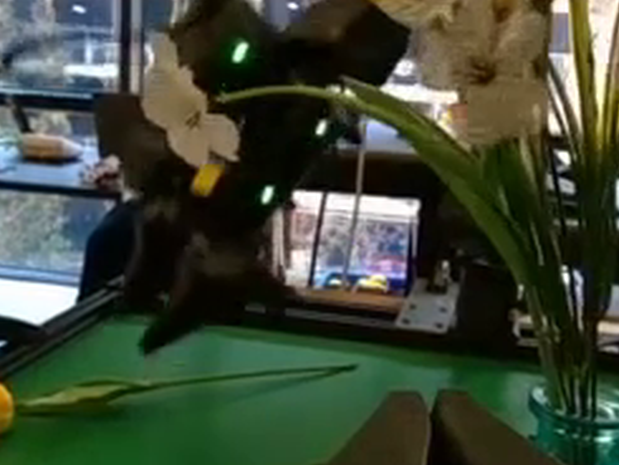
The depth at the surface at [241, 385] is 649 millimeters.
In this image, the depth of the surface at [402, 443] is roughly 85 millimeters.
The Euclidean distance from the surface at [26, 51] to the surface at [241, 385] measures 3266 millimeters.
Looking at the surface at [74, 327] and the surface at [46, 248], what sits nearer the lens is the surface at [74, 327].
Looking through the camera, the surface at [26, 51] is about 3580 millimeters away.
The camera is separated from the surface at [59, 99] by 3585 millimeters.
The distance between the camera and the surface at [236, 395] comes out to 631 millimeters.
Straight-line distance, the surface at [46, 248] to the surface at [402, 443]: 3668 millimeters.
